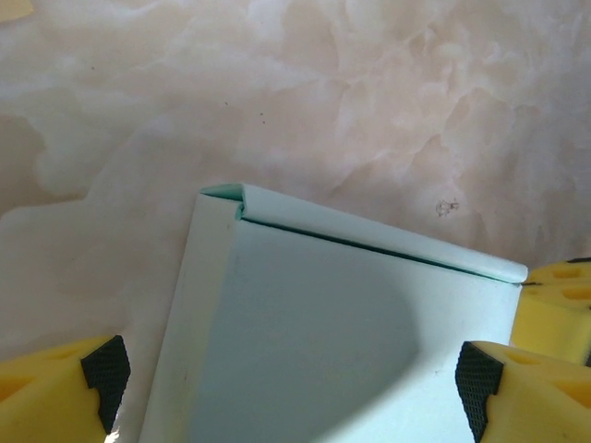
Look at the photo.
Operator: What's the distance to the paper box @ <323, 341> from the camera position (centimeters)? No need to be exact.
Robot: Around 9 centimeters.
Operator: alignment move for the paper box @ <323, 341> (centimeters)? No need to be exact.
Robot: 1 centimeter to the right and 1 centimeter up, then it's aligned.
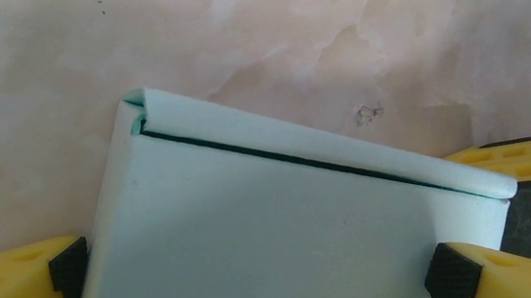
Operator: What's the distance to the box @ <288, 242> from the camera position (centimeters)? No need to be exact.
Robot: Around 8 centimeters.
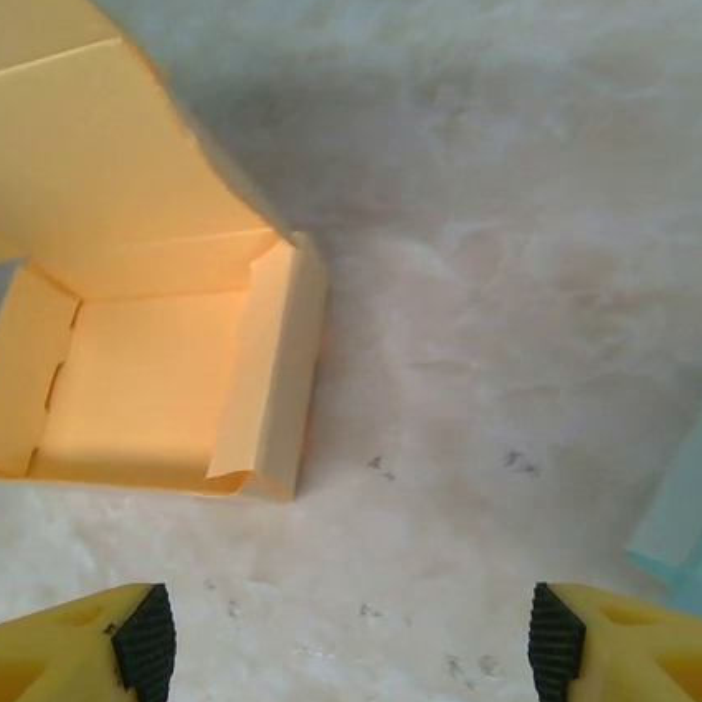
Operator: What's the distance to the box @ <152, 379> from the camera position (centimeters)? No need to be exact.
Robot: Around 31 centimeters.
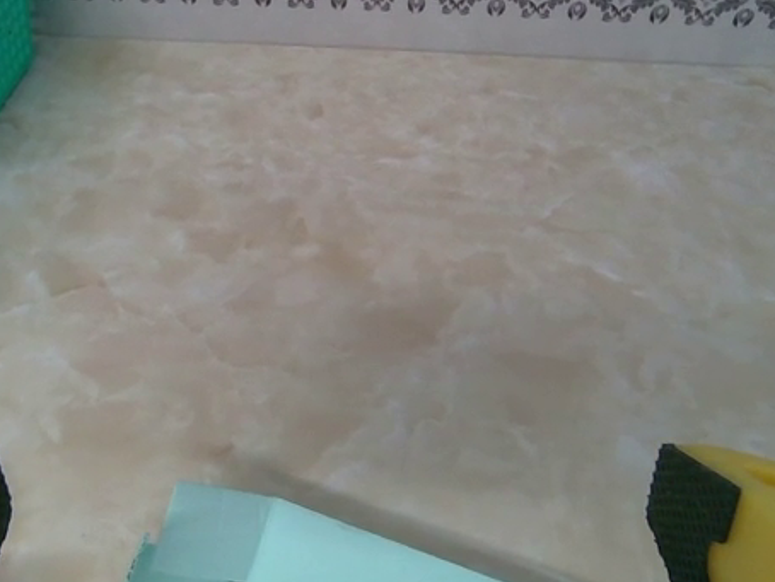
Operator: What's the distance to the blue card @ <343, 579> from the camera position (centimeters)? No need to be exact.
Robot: Around 27 centimeters.
